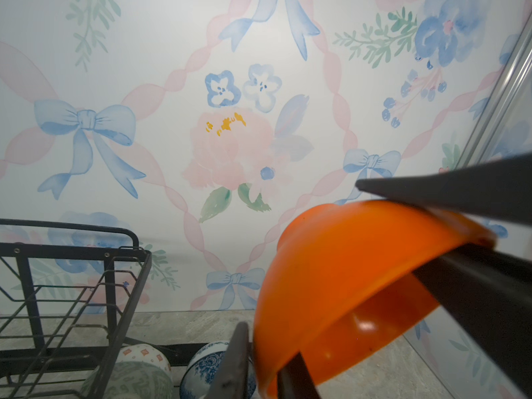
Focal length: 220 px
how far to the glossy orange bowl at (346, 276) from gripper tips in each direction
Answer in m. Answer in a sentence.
It's 0.024 metres right, 0.043 metres up and 0.014 metres back.
